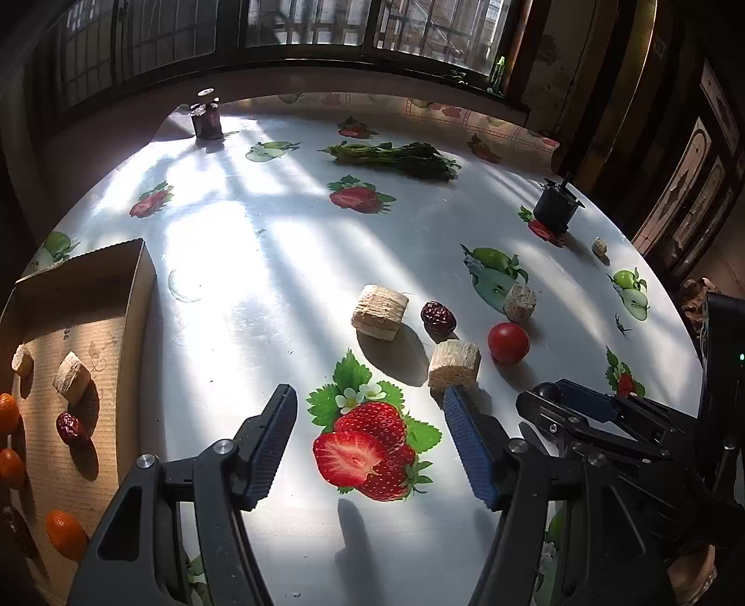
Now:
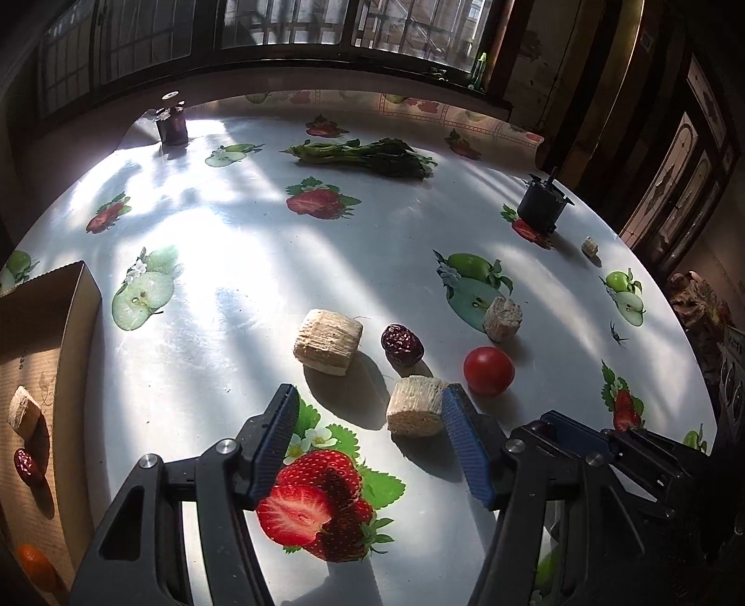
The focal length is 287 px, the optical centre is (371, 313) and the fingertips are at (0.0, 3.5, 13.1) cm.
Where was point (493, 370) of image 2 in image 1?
[512, 342]
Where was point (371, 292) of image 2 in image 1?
[410, 275]
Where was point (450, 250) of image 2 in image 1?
[474, 244]
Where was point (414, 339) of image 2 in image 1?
[449, 313]
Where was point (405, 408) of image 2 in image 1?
[445, 364]
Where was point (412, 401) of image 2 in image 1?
[450, 358]
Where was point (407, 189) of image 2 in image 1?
[435, 189]
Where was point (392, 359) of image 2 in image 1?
[430, 329]
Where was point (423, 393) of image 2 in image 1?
[458, 353]
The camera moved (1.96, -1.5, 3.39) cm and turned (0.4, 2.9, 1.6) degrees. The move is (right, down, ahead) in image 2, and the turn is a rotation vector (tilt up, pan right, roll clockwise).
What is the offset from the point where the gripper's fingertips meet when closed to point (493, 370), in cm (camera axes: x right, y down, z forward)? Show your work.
In image 1: (512, 342)
Lens distortion: too large to triangulate
Depth by eye: about 15.3 cm
Right of the camera: about 7.1 cm
Down from the camera: about 3.3 cm
From the fingertips = (right, down, depth) - fingertips = (7.1, 3.3, 15.3) - (0.0, 3.5, 13.1) = (7.1, -0.2, 2.2) cm
If I closed now, would that point be between the fingertips? no
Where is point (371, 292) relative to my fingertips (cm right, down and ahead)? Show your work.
In image 1: (410, 275)
Lens distortion: small
Without the rotation = (410, 275) rotated by (-0.4, -2.9, -1.6) degrees = (394, 276)
Shift in x = 394 - 371 = 23 px
Pixels from centre = 394 - 371 = 23 px
Depth = (focal length * move right - pixels from centre * move ahead) / shift = (287 * 1.96 - 23 * 3.39) / 23 = (562.52 - 77.97) / 23 = 484.55 / 23 = 21.1 cm
Right of the camera = (x - centre x) * depth / focal length = (371 - 371) * 21.1 / 287 = 0.0 cm
Down from the camera = (y - centre y) * depth / focal length = (292 - 313) * 21.1 / 287 = -1.5 cm
From the fingertips = (right, down, depth) - fingertips = (0.0, -1.5, 21.1) - (0.0, 3.5, 13.1) = (0.0, -5.0, 8.0) cm
If I closed now, would that point be between the fingertips? no
